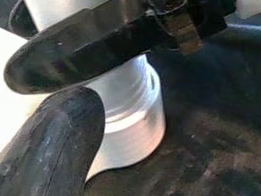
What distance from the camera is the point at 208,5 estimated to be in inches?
5.07

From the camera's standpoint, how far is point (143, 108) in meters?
0.200

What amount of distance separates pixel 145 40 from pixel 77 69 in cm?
2.8

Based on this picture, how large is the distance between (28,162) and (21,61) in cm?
8.7

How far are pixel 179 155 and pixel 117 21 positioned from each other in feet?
0.343

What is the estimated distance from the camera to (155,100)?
0.205 metres

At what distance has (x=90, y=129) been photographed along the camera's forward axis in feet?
0.297

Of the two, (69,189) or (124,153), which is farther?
(124,153)

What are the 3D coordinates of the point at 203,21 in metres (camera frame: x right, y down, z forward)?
(0.026, -0.027, 0.133)

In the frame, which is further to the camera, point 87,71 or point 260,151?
point 260,151

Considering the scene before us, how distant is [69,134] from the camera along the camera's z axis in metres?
0.079

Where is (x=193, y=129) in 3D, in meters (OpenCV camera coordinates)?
(0.037, 0.018, 0.225)

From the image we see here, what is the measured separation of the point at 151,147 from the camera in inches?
8.45

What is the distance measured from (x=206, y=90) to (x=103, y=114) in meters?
0.149

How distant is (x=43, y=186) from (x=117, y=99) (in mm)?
127

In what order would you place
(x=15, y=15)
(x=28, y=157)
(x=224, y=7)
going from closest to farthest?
(x=28, y=157)
(x=224, y=7)
(x=15, y=15)

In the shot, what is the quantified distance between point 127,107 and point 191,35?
0.242ft

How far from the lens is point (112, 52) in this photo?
0.459 ft

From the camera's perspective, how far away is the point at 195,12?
13.3cm

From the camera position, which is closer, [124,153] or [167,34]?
[167,34]

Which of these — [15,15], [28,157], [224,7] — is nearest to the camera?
[28,157]

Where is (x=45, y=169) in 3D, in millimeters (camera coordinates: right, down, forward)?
(-15, 12, 68)

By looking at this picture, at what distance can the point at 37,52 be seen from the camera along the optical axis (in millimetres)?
143
